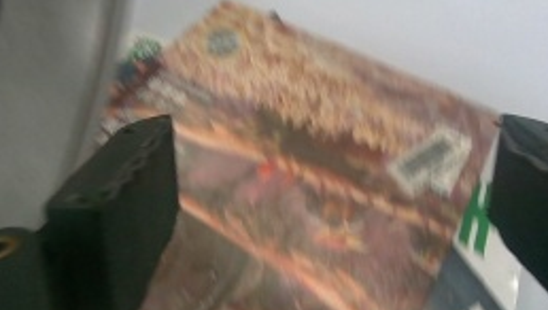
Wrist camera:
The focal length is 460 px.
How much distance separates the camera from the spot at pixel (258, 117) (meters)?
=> Its depth is about 0.24 m.
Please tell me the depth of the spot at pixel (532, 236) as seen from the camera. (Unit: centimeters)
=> Roughly 8 cm from the viewpoint.
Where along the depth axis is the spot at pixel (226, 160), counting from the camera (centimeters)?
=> Estimated at 23 cm.
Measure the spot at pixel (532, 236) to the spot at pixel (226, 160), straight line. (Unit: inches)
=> The distance is about 6 in.
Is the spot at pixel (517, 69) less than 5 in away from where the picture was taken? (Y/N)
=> N
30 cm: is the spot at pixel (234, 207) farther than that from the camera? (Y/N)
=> N
